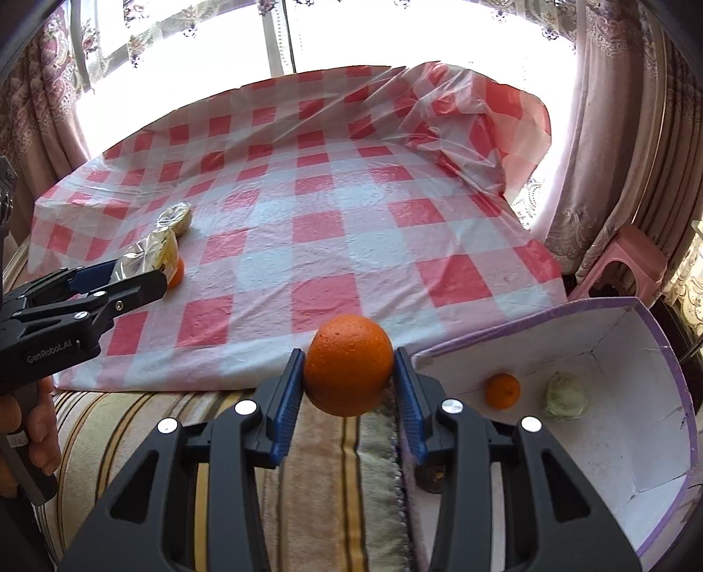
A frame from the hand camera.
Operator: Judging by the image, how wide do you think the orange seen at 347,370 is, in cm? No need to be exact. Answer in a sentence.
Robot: The orange seen at 347,370 is roughly 3 centimetres across.
